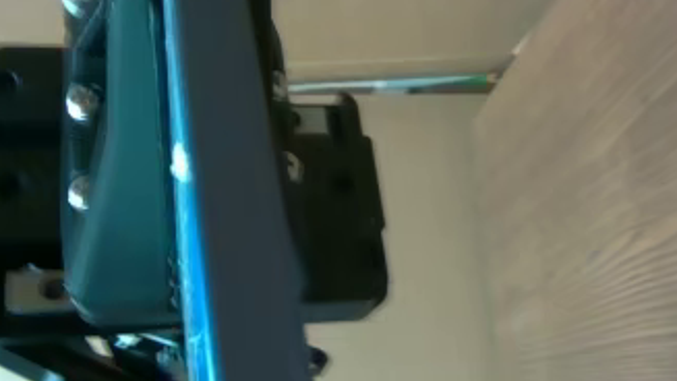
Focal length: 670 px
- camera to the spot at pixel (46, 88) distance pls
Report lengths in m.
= 0.158
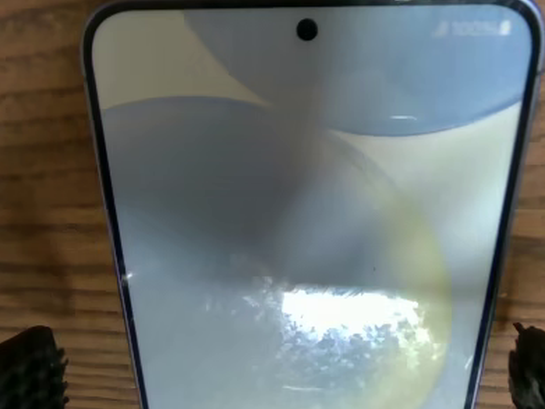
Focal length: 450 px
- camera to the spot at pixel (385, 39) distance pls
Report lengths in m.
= 0.073
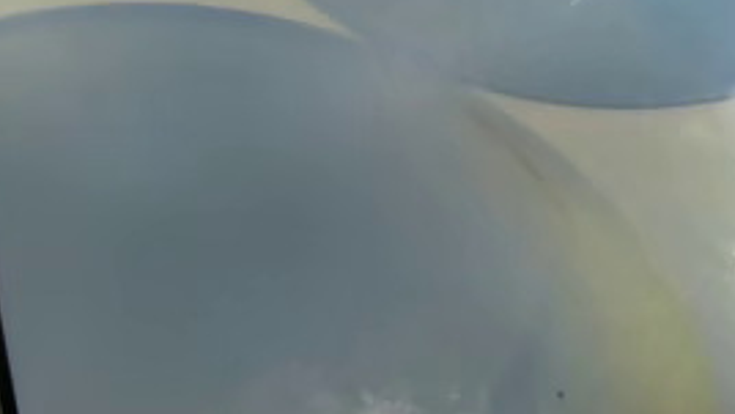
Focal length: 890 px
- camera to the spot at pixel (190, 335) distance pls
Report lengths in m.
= 0.077
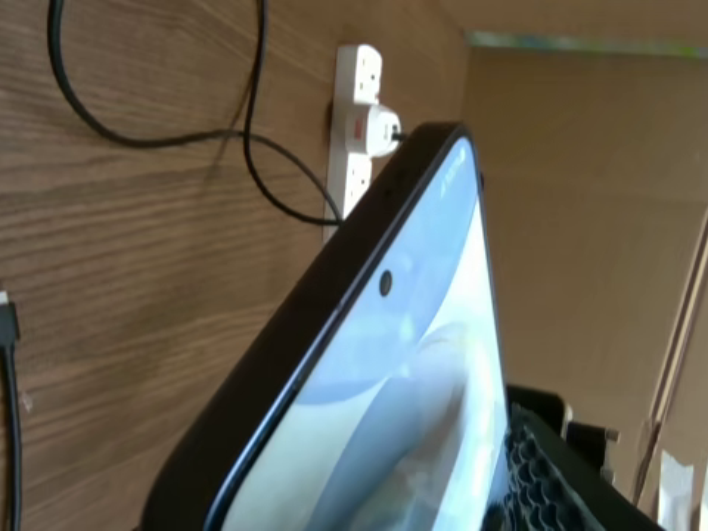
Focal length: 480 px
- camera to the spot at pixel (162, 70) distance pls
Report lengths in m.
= 0.305
